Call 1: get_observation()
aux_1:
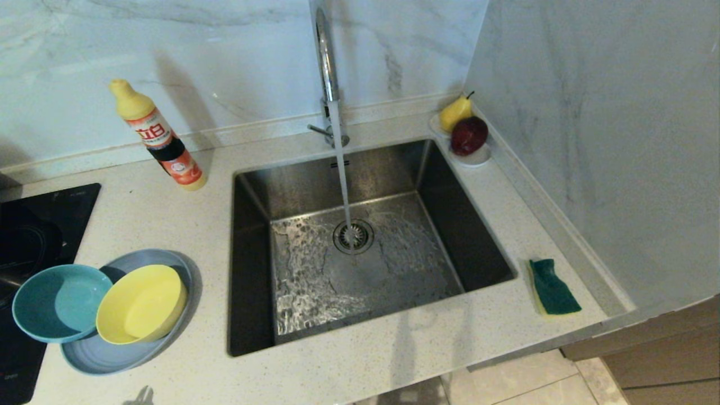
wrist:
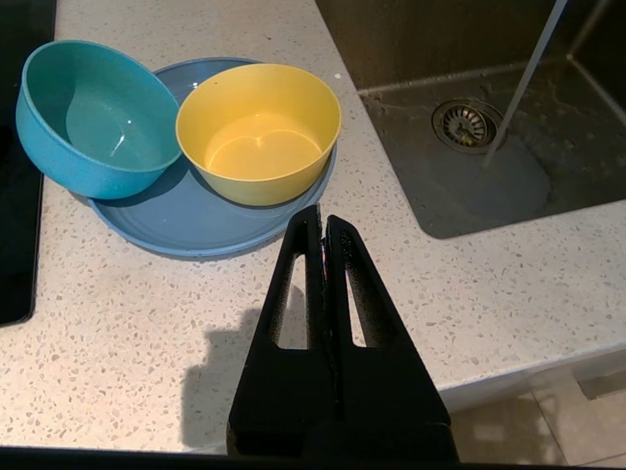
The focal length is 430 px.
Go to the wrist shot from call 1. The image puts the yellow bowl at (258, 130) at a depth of 0.35 m.
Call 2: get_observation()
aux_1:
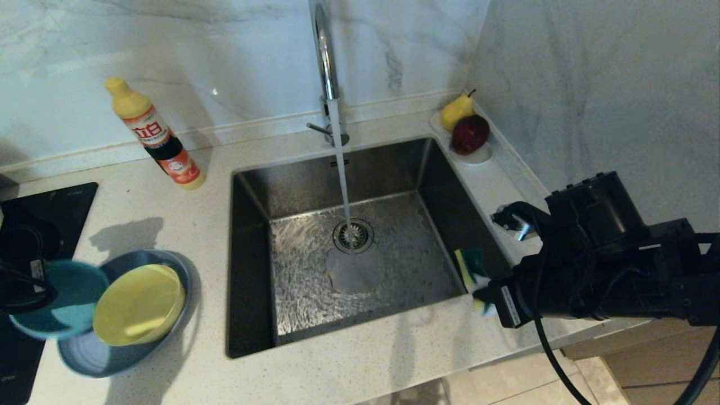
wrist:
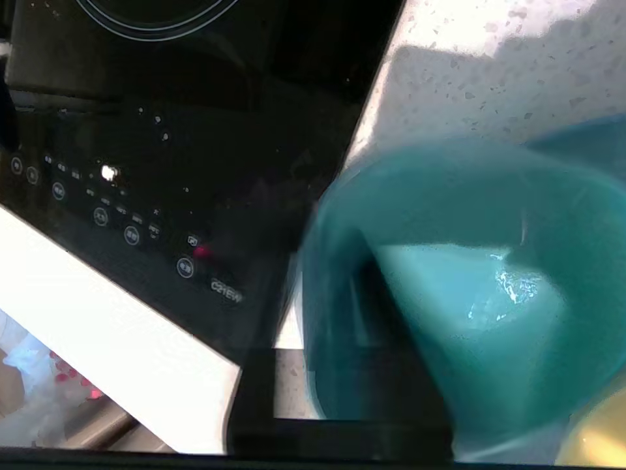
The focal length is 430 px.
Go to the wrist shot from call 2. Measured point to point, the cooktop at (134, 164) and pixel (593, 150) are 0.23 m apart.
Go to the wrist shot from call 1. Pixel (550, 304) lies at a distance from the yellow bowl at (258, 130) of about 0.25 m.
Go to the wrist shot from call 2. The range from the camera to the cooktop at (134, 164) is 0.25 m.
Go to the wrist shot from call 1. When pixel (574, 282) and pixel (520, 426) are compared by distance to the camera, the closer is pixel (574, 282).
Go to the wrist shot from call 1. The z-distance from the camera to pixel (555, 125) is 0.63 m.
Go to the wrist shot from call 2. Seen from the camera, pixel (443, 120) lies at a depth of 0.18 m.
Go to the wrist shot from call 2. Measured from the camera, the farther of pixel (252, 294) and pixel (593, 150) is pixel (252, 294).
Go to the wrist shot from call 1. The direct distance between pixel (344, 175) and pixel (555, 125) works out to 0.44 m.
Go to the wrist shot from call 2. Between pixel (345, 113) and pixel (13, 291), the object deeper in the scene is pixel (13, 291).
